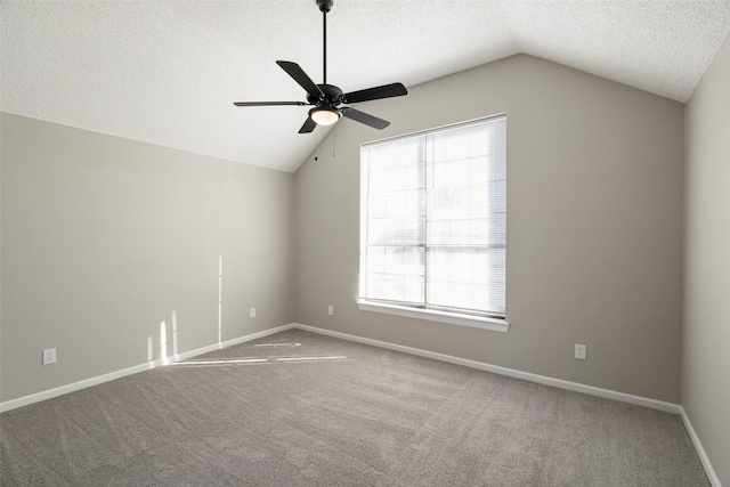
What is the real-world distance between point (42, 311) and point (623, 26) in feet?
15.2

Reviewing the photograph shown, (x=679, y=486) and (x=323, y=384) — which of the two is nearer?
(x=679, y=486)

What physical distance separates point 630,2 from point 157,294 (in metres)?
4.39

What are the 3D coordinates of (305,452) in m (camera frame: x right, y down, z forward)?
(-0.37, 1.30, 2.19)

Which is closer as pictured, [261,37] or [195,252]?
[261,37]

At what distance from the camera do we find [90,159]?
10.4 feet

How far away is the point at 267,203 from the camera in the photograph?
4812mm

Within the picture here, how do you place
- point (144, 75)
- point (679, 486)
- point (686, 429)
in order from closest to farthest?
point (679, 486) < point (686, 429) < point (144, 75)

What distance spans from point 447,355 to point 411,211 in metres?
1.65

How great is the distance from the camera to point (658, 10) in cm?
178

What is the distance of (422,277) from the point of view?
403 cm

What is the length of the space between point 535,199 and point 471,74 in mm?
1445

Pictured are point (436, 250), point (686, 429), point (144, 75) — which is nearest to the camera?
point (686, 429)

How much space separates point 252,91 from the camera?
3500 mm

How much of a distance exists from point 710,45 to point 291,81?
3.09 m

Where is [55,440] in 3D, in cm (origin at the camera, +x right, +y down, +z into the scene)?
(-203, 129, 229)

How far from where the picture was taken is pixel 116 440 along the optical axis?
2.29m

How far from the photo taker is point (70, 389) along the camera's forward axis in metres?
3.03

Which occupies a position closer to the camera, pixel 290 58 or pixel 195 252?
pixel 290 58

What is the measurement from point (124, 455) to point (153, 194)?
2.44 m

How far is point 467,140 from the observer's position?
12.1 ft

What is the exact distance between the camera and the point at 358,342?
4434 mm

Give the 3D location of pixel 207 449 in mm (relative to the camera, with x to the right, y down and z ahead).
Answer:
(-997, 1302, 2209)
